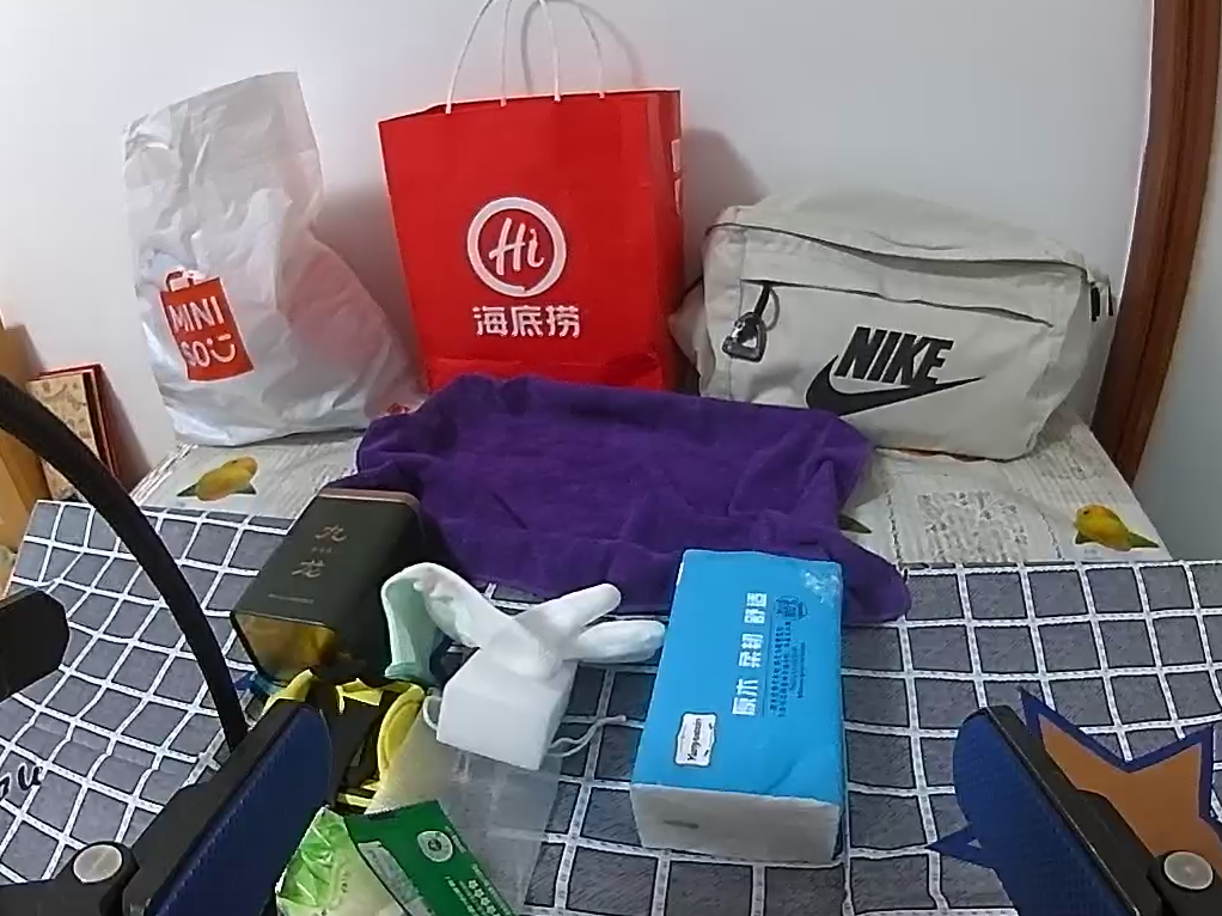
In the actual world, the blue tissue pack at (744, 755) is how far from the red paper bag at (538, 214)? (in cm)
43.2cm
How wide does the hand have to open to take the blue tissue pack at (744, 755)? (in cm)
8.4cm
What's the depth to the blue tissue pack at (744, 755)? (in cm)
28.8cm
